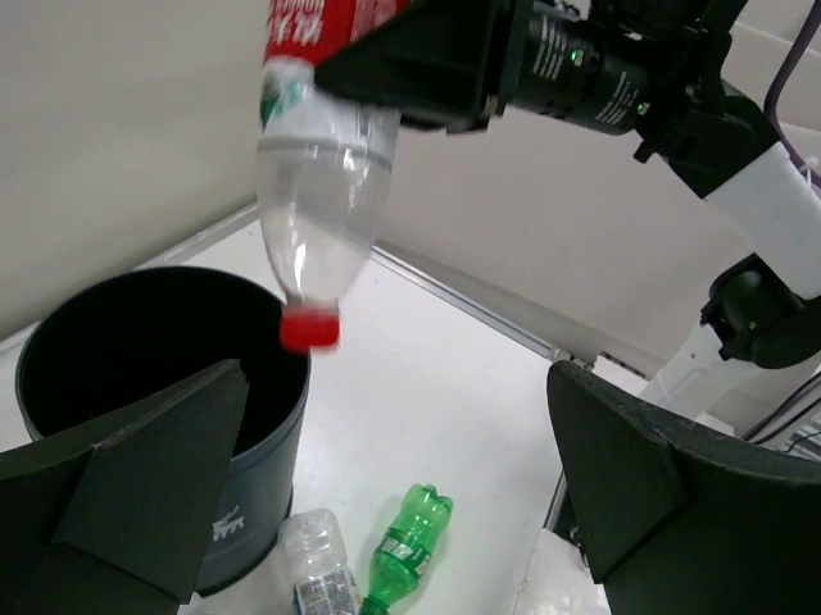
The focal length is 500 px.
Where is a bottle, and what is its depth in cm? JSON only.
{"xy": [400, 560], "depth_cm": 54.4}
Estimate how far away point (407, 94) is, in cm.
24.3
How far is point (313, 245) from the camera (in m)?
0.25
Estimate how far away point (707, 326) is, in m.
0.51
